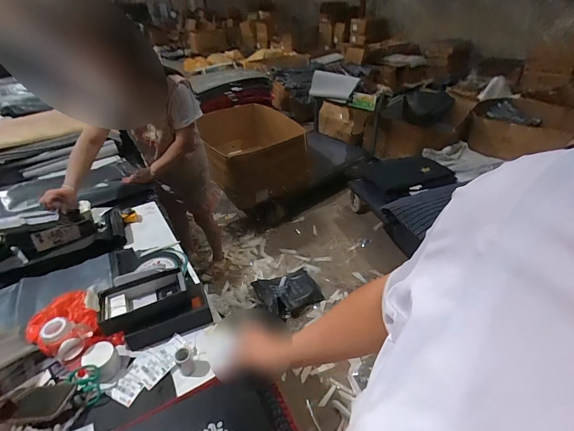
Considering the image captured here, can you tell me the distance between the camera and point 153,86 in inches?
46.18

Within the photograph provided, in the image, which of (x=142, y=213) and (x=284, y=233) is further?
(x=284, y=233)

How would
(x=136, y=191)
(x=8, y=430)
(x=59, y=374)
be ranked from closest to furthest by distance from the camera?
(x=8, y=430), (x=59, y=374), (x=136, y=191)

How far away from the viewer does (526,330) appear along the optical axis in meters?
0.17

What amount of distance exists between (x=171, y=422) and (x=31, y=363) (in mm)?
419

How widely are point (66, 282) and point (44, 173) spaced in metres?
0.85

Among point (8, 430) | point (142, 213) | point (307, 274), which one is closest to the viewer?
point (8, 430)

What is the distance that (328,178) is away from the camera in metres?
2.54

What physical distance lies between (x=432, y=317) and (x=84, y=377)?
800 mm

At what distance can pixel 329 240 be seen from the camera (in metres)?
2.21

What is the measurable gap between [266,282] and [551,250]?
1.73 meters

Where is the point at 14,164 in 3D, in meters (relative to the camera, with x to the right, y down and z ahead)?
(-1.280, -0.239, 1.450)

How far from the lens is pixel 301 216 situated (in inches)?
96.80

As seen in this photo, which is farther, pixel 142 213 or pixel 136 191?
pixel 136 191

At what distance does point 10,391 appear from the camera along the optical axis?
70.3 cm

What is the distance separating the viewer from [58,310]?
0.80 m

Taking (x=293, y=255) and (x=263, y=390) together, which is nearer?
(x=263, y=390)

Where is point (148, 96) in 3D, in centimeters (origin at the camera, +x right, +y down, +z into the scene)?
(-56.0, -47.8, 124.3)

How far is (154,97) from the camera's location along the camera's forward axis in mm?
1228

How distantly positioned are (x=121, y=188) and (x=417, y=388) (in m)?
1.47

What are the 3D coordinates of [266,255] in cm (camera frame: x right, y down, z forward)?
(-13.8, 27.0, 208.8)

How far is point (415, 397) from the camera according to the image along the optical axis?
0.688 ft

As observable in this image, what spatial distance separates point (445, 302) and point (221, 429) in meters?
0.54
